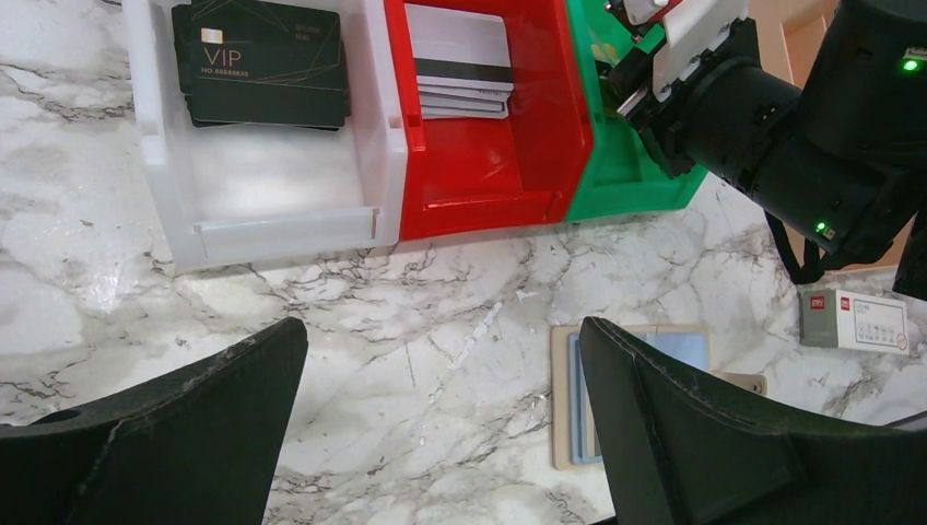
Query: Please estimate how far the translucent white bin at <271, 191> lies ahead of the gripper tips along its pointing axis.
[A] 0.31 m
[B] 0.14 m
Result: B
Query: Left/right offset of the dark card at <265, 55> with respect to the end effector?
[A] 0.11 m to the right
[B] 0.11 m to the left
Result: B
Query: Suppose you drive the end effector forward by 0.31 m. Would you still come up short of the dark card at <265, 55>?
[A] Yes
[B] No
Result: B
